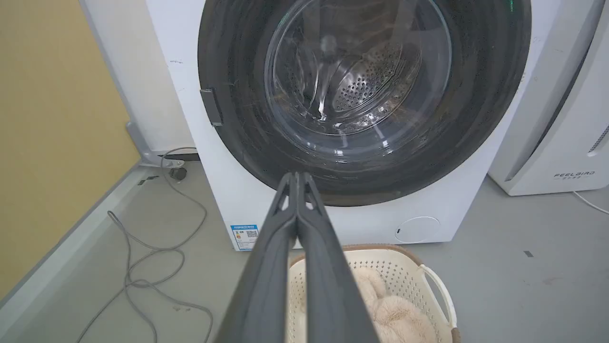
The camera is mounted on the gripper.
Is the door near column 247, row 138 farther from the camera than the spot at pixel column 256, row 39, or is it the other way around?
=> the door near column 247, row 138
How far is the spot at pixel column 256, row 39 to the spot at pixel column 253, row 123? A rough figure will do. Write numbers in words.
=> thirteen centimetres
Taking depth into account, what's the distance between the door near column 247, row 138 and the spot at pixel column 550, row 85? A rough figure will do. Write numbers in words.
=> eighty centimetres
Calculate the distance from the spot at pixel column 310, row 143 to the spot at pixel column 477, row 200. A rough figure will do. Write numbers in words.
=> sixty-eight centimetres
